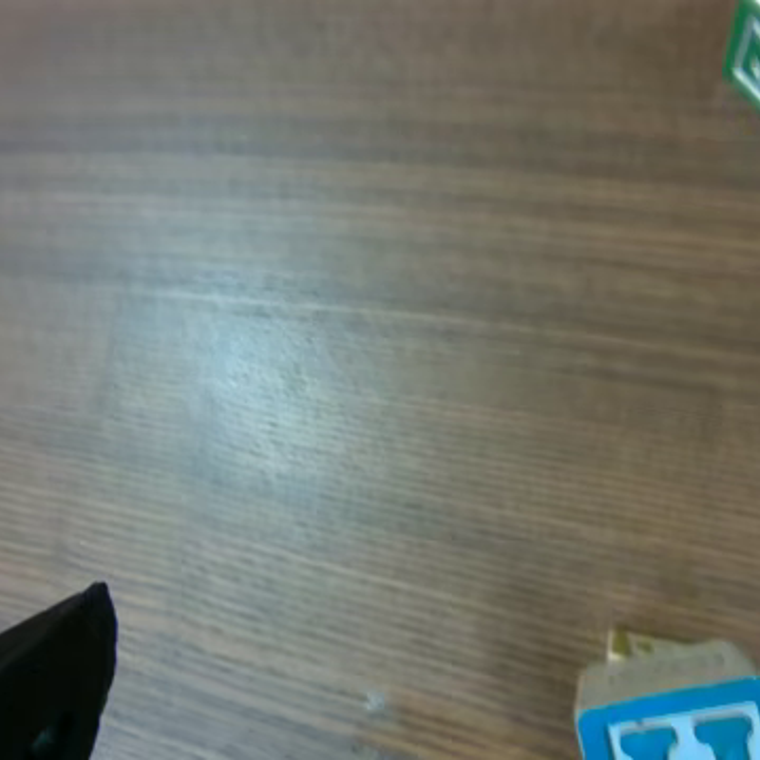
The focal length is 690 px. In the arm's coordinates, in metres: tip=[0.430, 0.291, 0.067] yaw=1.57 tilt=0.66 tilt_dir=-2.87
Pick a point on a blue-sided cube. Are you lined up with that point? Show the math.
Blue-sided cube: at (716, 720)
Spot straight below the gripper: (508, 582)
Error right in the image ~ 0.038 m
Error up in the image ~ -0.014 m
Image right, in the arm's axes = (cos(yaw), sin(yaw)) = (cos(1.57), sin(1.57)) = (0.001, 1.000)
Image up, in the arm's axes = (-sin(yaw), cos(yaw)) = (-1.000, 0.001)
Move = error right * image right + error up * image up = 0.038 * (0.001, 1.000) + (-0.014) * (-1.000, 0.001) = (0.014, 0.038) m
New position = tip + move = (0.430, 0.291) + (0.014, 0.038) = (0.444, 0.329) m
Length of the move = sqrt(0.014**2 + 0.038**2) = 0.040 m
Lined up (within 0.02 m)? 0.040 >= 0.02, so no
